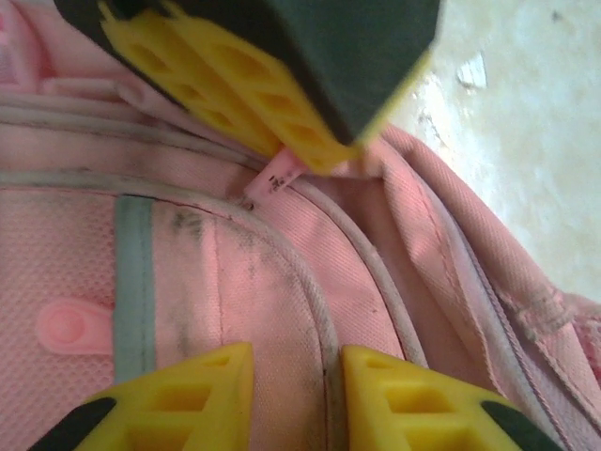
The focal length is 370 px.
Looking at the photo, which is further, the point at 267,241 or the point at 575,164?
the point at 575,164

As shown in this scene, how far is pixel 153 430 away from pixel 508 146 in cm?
16.1

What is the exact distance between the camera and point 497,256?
0.10 m

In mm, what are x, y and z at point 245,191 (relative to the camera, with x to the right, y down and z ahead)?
(-14, -11, 108)

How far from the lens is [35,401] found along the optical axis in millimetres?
82

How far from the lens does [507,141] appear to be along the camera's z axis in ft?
0.50

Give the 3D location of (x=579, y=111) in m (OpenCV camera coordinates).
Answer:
(0.120, -0.049, 0.154)

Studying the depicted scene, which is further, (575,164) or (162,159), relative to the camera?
(575,164)

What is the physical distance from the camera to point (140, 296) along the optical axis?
0.09m

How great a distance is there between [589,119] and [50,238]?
200 mm

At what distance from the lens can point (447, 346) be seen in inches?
4.00

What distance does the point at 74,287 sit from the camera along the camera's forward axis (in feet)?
0.29

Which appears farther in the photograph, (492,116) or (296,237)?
(492,116)

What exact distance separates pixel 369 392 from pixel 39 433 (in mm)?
75

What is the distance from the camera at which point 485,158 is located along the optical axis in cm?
15.2

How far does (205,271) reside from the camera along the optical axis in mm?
93

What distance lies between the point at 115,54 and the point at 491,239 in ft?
0.34
